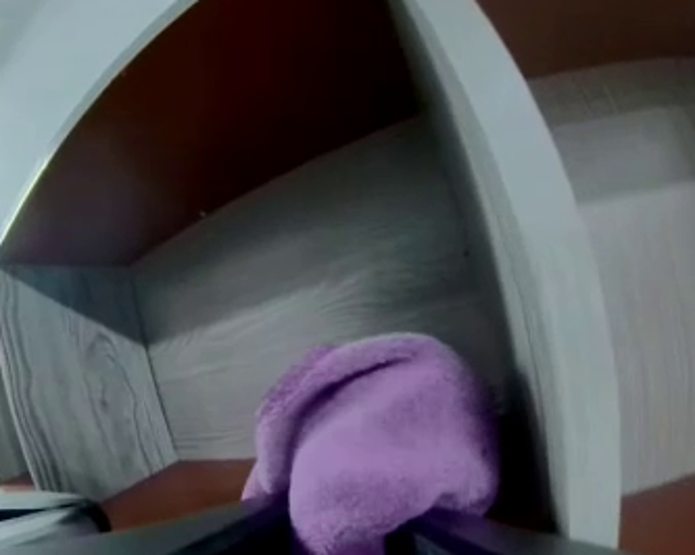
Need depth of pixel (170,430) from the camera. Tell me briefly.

Pixel (170,430) sits 10 inches from the camera.

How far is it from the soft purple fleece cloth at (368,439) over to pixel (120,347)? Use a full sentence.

Measured in 3D, the distance from the soft purple fleece cloth at (368,439) to pixel (120,347) is 11 inches.

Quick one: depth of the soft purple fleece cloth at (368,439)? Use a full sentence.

The image puts the soft purple fleece cloth at (368,439) at a depth of 3 inches.

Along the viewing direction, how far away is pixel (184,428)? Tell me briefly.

The distance between the lens and pixel (184,428) is 10 inches.

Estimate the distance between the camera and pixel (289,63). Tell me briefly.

Pixel (289,63) has a depth from the camera of 5 inches.

